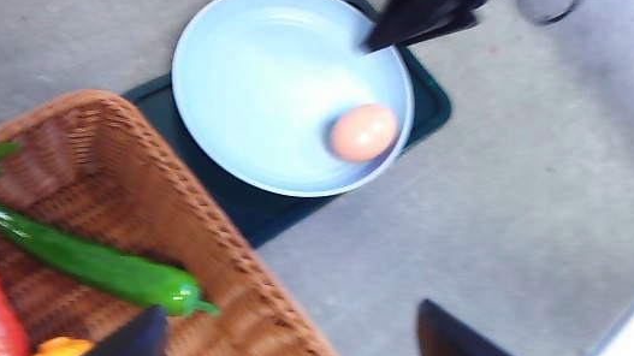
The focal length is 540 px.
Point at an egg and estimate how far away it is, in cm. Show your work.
Pixel: (362, 131)
Opposite edges: (331, 149), (396, 116)
Apparent span = √((396 - 331)² + (149 - 116)²) = 73 px
Actual span ≈ 6.1 cm
Depth = focal length · actual span / apparent span = 540 · 6.1 / 73 = 45.1 cm
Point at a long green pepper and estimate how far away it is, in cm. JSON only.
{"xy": [90, 263], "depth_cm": 35.9}
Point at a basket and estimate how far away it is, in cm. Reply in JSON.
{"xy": [260, 316], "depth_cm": 35.5}
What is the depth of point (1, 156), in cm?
34.8
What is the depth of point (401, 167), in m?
0.479
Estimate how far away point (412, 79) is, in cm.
52.1
